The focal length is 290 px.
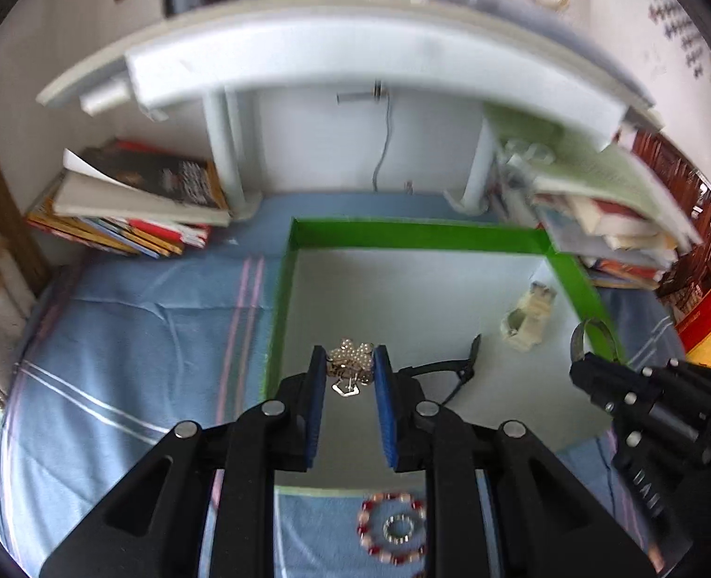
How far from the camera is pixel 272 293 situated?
10.77 inches

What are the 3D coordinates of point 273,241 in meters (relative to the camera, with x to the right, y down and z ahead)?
(-0.097, -0.056, 0.329)

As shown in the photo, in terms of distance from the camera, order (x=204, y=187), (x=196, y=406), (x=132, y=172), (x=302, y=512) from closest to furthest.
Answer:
1. (x=302, y=512)
2. (x=196, y=406)
3. (x=132, y=172)
4. (x=204, y=187)

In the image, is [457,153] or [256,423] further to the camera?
[457,153]

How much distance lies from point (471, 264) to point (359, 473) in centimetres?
21.7

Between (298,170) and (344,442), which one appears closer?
(344,442)

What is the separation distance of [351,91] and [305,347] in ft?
1.057

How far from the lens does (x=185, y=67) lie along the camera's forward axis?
0.231 ft

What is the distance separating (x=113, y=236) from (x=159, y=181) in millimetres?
92

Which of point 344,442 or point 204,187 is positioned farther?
point 204,187

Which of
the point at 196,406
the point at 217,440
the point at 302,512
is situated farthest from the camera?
the point at 196,406

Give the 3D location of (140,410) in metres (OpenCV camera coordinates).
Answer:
(-0.184, 0.108, 0.181)

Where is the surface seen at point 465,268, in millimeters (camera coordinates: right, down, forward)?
(112, -20, 277)

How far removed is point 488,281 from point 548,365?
111 millimetres

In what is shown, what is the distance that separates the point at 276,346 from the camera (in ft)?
0.563

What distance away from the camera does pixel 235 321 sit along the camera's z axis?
251 mm

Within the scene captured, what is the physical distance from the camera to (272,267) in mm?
291

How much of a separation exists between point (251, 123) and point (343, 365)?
0.370m

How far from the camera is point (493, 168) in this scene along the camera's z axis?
0.347 metres

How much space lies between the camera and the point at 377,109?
342 mm

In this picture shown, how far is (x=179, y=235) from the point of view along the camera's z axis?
0.285m

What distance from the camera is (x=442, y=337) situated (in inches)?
9.63

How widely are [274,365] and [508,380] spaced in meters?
0.194
